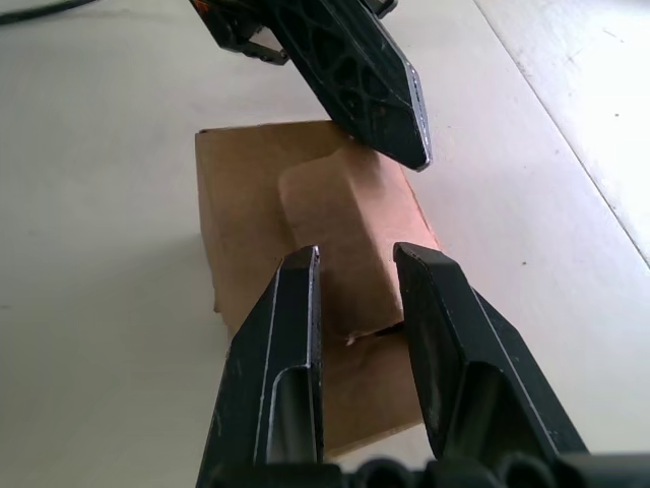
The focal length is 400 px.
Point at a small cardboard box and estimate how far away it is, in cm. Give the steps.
Position in the image: (285, 187)
Edge pixels: (310, 122), (336, 454)
Apparent size = sqrt((336 - 310)^2 + (454 - 122)^2) = 333 px
Physical size ≈ 10.0 cm
Depth = focal length * physical size / apparent size = 400 * 10.0 / 333 = 12.0 cm
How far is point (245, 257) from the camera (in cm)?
10.9
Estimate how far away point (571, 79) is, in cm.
29.1
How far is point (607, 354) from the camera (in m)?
0.189
